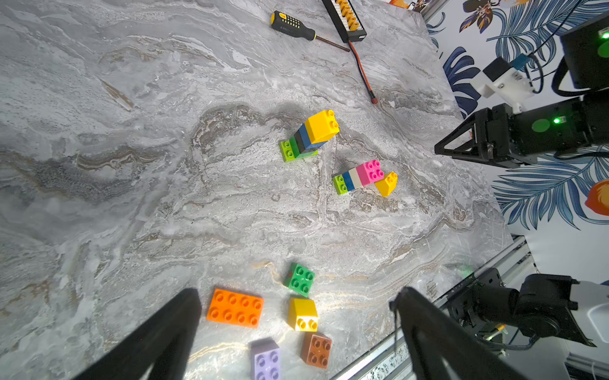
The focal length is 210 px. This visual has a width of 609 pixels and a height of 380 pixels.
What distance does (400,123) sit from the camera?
0.51 meters

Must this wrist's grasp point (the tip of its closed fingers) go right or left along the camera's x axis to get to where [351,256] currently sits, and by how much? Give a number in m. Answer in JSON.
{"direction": "right", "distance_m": 0.087}

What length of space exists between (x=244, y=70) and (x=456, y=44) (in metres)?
0.73

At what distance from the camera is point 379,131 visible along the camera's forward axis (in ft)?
1.52

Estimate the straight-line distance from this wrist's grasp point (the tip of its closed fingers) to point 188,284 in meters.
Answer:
0.22

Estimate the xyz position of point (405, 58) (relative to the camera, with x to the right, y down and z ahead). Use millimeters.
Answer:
(298, -319, 596)

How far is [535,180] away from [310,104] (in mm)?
654

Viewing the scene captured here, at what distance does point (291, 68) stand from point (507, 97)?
13.91 inches

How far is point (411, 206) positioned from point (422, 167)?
0.10 metres

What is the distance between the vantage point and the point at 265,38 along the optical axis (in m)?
0.40

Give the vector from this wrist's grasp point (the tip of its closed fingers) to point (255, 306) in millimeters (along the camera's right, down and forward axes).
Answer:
(-56, 99, 173)

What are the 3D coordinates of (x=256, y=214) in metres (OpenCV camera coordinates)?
(-0.063, 0.047, 0.309)

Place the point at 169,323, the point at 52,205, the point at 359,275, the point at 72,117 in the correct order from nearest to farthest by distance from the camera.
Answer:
the point at 169,323, the point at 52,205, the point at 72,117, the point at 359,275

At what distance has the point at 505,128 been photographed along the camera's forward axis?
305 millimetres

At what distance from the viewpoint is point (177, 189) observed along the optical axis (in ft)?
0.90

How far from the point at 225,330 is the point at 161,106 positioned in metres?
0.29

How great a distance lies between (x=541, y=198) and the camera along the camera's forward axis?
570mm

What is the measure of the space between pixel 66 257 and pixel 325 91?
1.421 ft

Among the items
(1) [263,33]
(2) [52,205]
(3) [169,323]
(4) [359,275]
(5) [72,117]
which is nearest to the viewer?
(3) [169,323]

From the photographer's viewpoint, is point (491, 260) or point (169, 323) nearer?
point (169, 323)

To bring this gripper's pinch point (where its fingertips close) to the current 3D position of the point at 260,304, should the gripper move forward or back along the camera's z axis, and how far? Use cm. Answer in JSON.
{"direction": "forward", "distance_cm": 17.3}

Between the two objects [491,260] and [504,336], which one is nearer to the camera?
[504,336]

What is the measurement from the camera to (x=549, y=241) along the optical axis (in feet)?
1.88

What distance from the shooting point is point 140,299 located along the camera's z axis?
0.23 m

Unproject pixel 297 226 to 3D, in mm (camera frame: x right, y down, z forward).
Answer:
(-4, 68, 330)

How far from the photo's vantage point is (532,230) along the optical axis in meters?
0.59

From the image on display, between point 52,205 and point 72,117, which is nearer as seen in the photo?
point 52,205
